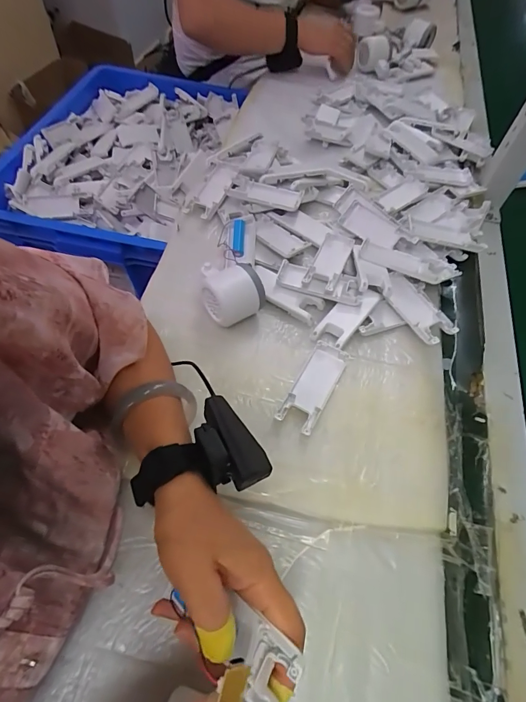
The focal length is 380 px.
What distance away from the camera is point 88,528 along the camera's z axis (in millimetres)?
282

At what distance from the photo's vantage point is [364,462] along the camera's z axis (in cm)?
36.1

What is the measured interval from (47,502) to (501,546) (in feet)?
1.23

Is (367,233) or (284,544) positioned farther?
(367,233)

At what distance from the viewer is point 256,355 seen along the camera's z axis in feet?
1.37

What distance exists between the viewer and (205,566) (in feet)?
0.72

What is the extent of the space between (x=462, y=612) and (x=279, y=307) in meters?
0.34

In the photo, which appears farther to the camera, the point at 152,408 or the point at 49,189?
the point at 49,189

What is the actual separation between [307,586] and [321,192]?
0.50 metres

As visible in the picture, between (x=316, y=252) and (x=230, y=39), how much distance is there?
579mm

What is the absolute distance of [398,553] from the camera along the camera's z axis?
0.33m

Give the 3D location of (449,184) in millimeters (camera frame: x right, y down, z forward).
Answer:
(291, -260, 590)

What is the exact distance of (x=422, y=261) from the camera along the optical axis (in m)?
0.47

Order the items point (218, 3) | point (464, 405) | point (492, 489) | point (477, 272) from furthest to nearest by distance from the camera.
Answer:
point (218, 3)
point (477, 272)
point (464, 405)
point (492, 489)

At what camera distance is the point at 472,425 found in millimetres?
399

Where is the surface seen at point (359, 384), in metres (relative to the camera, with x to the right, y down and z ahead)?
(0.103, 0.036, 0.404)

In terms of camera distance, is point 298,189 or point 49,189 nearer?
point 298,189

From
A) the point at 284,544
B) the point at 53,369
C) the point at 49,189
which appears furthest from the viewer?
the point at 49,189

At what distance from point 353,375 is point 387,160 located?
403 millimetres

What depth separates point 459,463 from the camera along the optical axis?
1.244ft

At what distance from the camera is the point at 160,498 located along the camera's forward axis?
0.825 ft

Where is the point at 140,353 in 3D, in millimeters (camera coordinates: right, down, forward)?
(-101, 2, 312)

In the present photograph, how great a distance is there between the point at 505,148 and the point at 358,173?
0.21 m
